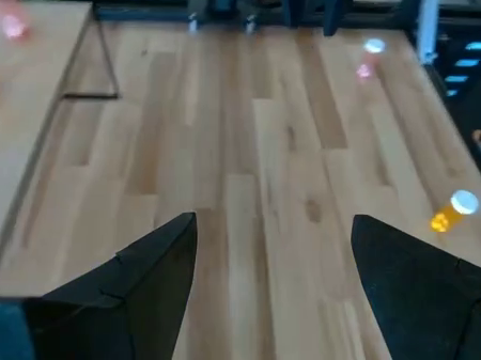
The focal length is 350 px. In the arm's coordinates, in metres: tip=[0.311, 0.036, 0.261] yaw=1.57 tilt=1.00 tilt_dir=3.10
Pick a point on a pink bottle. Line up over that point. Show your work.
Pink bottle: pixel (11, 25)
Going straight down, the gripper lands: below the image
Gap right in the image ≈ -0.250 m
Gap up in the image ≈ 0.283 m
Image right, in the arm's axes = (cos(yaw), sin(yaw)) = (cos(1.57), sin(1.57)) = (0.001, 1.000)
Image up, in the arm's axes = (-sin(yaw), cos(yaw)) = (-1.000, 0.001)
Move = gap right × image right + gap up × image up = -0.250 × (0.001, 1.000) + 0.283 × (-1.000, 0.001) = (-0.283, -0.250) m
Goal = tip + move = (0.311, 0.036) + (-0.283, -0.250) = (0.028, -0.214) m
Length of the move = √((-0.283)² + (-0.250)²) = 0.378 m
Lined up before the move (within 0.02 m)? 0.378 ≥ 0.02, so no
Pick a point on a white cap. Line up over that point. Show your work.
White cap: pixel (465, 201)
Going straight down, the gripper lands: below the image
Gap right in the image ≈ 0.249 m
Gap up in the image ≈ 0.158 m
Image right, in the arm's axes = (cos(yaw), sin(yaw)) = (cos(1.57), sin(1.57)) = (0.001, 1.000)
Image up, in the arm's axes = (-sin(yaw), cos(yaw)) = (-1.000, 0.001)
Move = gap right × image right + gap up × image up = 0.249 × (0.001, 1.000) + 0.158 × (-1.000, 0.001) = (-0.158, 0.249) m
Goal = tip + move = (0.311, 0.036) + (-0.158, 0.249) = (0.153, 0.285) m
Length of the move = √((-0.158)² + 0.249²) = 0.295 m
Lined up before the move (within 0.02 m)? 0.295 ≥ 0.02, so no
